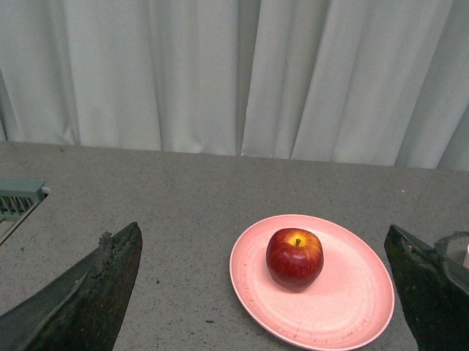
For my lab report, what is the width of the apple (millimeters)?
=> 75
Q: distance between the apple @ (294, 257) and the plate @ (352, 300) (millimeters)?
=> 110
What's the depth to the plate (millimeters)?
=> 398
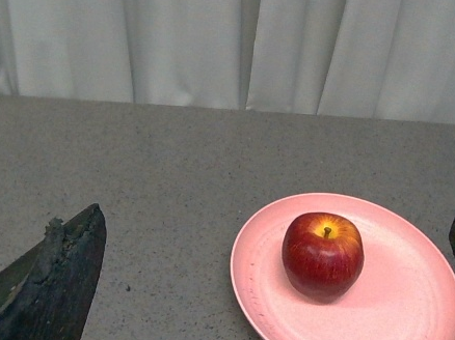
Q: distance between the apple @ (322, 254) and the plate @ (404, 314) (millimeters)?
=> 110
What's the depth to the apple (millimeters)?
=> 372
